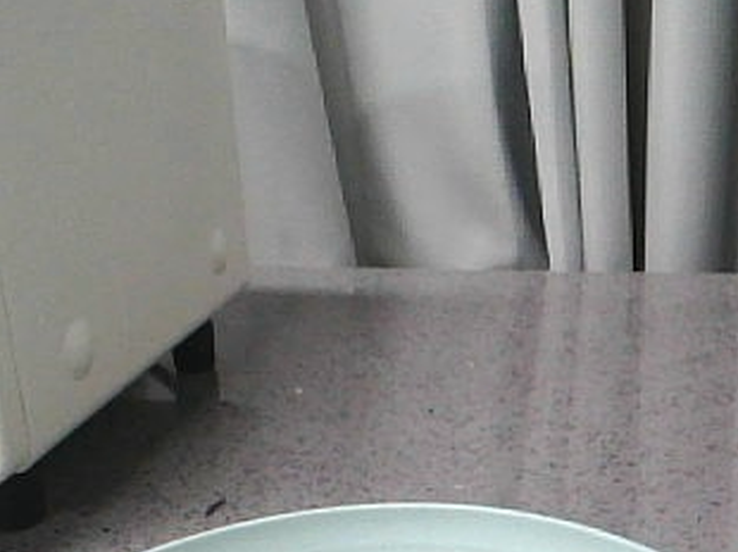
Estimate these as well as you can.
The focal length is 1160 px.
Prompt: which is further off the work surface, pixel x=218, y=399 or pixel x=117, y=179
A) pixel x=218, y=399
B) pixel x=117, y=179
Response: B) pixel x=117, y=179

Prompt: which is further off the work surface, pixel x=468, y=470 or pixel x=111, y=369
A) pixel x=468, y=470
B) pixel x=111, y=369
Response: B) pixel x=111, y=369

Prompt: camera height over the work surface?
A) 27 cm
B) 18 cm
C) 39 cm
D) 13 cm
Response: B) 18 cm

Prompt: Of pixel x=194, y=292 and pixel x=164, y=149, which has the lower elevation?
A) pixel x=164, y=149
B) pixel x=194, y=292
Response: B) pixel x=194, y=292

